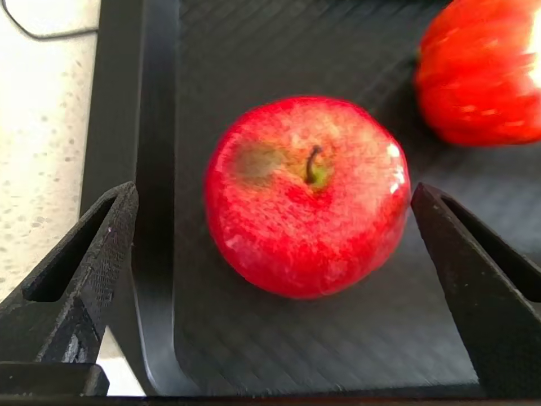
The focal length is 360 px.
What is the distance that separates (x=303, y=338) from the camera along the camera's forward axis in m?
0.175

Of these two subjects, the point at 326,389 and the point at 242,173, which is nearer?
the point at 242,173

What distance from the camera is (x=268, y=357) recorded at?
0.172 meters

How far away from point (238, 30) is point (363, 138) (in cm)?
15.3

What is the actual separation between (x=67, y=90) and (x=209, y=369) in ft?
0.601

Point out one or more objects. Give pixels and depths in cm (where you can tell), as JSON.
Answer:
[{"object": "ribbed black tray", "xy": [279, 349], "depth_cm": 17.3}, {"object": "round red apple", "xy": [307, 195]}]

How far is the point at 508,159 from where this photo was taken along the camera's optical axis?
8.27 inches

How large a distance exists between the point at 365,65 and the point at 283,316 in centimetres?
15.6

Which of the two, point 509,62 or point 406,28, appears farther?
point 406,28

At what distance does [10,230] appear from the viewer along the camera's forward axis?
18.6cm

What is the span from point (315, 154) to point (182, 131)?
0.380ft

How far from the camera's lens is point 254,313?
0.178 metres

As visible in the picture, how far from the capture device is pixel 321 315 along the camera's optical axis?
0.179 m

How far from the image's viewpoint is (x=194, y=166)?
20.2 cm

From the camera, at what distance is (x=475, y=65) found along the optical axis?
160 millimetres

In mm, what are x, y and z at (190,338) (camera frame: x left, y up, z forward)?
(39, -65, 172)

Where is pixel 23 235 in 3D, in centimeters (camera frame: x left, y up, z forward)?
(13.3, -1.7, 18.5)

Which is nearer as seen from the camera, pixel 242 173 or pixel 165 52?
pixel 242 173
